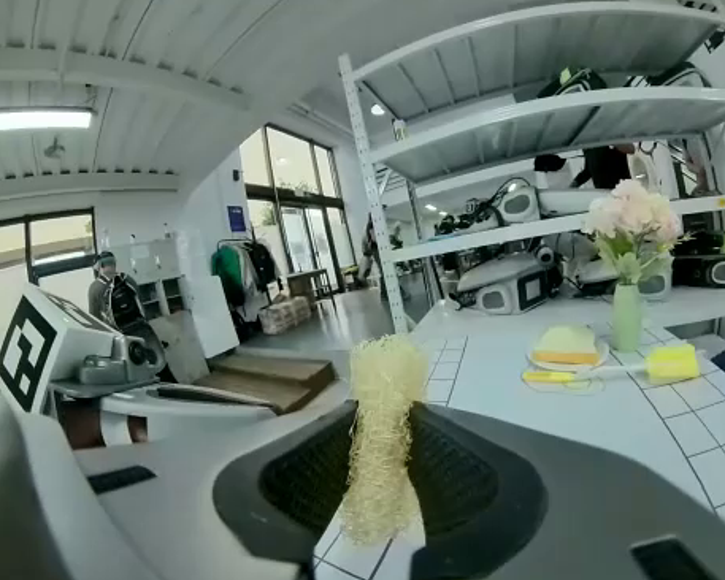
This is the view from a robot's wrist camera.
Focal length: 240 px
[request] From the camera, how far is the scrubber at <383, 423>, in m? Reply in plain English.
[reply] That's 0.09 m.
[request] From the camera, how far is the point at <186, 173>, in m? Reply in plain English.
[reply] That's 2.72 m.
[request] From the camera, how far is the point at <205, 320>, in m? Reply in plain English.
[reply] That's 2.73 m.
[request] From the camera, how far is the point at <357, 108>, in m? Reply in plain English.
[reply] That's 0.89 m.
[request] From the camera, how far is the point at <543, 130>, in m? Reply in plain English.
[reply] That's 0.76 m.
